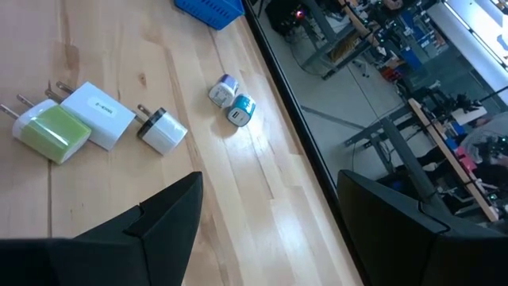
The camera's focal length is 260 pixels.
(1) how much left or right till im lined up with the green charger located at column 48, row 129
Solution: 0.146 m to the left
(2) Which way and how far, on each of its three axes, should the hand travel to reach the white charger located at column 103, row 114?
Solution: 0.132 m to the left; 0.003 m up; 0.106 m forward
(3) Is the white plug located at column 163, row 132 right of the gripper or left of it?
Solution: Left
(4) In the gripper frame, how far must I translate up or down so I'm aligned with the green charger located at column 48, row 129?
Solution: 0.003 m up
